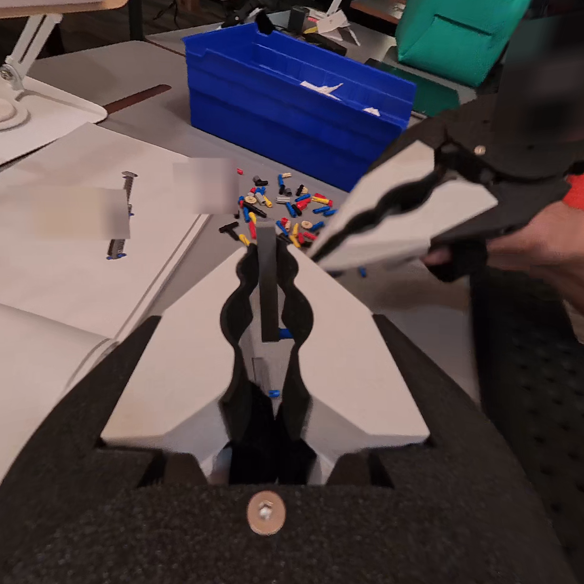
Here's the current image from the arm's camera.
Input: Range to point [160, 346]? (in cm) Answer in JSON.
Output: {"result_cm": 8.3}
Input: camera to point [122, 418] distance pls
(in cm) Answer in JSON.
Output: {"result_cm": 6.6}
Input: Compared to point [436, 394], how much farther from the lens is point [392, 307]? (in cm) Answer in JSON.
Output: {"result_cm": 24.6}
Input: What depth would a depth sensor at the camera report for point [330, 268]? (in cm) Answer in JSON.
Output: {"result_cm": 19.3}
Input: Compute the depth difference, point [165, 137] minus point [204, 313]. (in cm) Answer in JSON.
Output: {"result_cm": 31.8}
